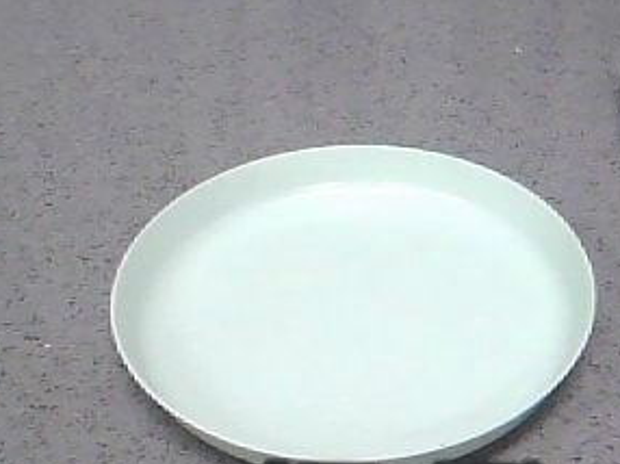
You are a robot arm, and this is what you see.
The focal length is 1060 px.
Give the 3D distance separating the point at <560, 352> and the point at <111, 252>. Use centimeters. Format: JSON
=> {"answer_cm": 19.6}
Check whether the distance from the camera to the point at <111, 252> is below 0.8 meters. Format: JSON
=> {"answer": true}
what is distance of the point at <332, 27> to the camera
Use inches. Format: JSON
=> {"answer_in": 24.4}
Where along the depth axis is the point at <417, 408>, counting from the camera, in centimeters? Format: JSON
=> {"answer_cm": 37.3}
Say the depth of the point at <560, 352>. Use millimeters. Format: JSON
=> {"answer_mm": 382}
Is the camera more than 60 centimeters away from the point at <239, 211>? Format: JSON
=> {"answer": false}
